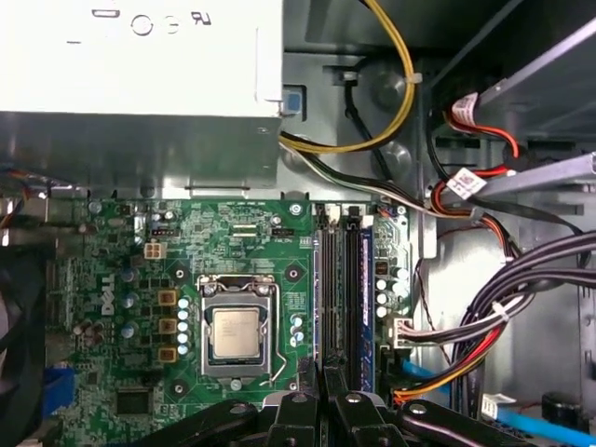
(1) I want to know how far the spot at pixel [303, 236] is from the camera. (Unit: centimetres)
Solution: 25.1
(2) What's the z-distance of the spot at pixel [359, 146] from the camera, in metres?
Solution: 0.217
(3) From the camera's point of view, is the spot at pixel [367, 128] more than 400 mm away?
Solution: no
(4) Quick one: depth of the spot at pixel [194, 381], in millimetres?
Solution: 242
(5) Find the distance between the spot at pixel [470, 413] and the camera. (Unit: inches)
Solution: 7.8
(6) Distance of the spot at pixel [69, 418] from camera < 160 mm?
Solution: no
